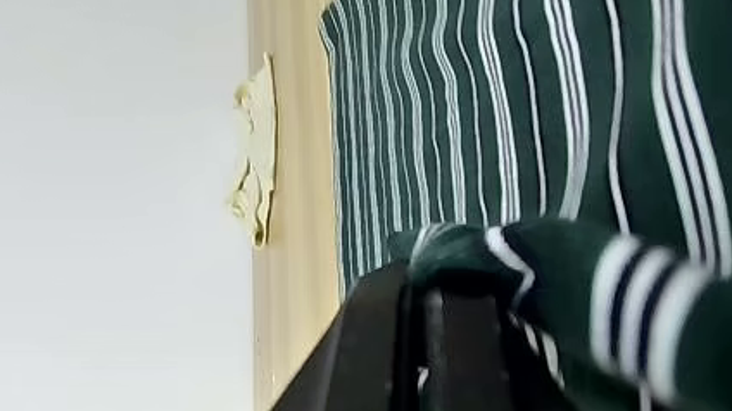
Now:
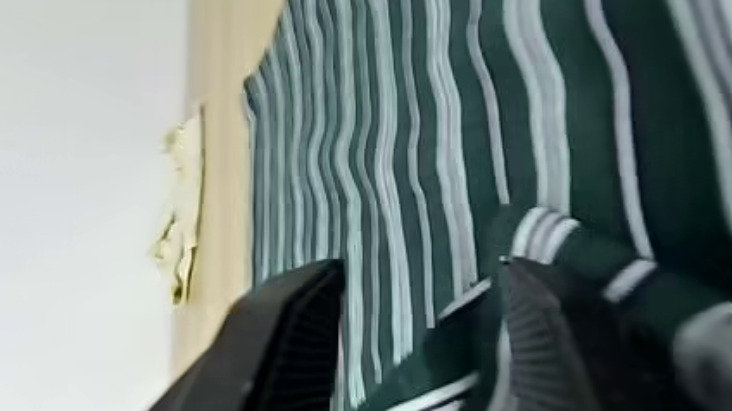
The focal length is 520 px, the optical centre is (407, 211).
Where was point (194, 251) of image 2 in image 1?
[272, 194]
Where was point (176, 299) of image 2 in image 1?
[258, 241]
